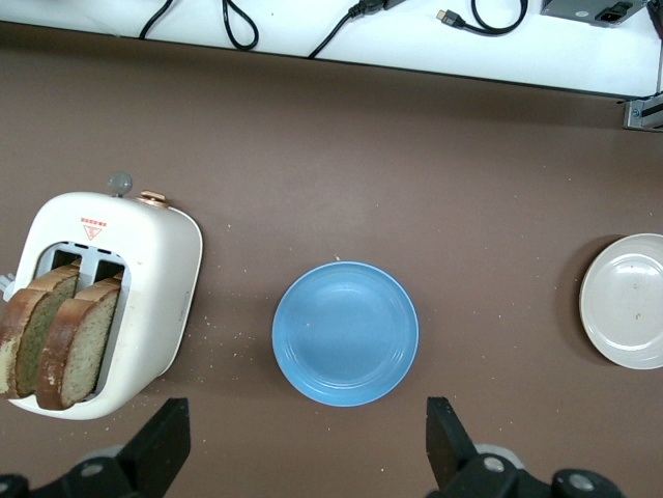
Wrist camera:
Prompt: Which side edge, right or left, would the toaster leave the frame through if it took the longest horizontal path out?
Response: Right

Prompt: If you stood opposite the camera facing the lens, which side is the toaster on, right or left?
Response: Right

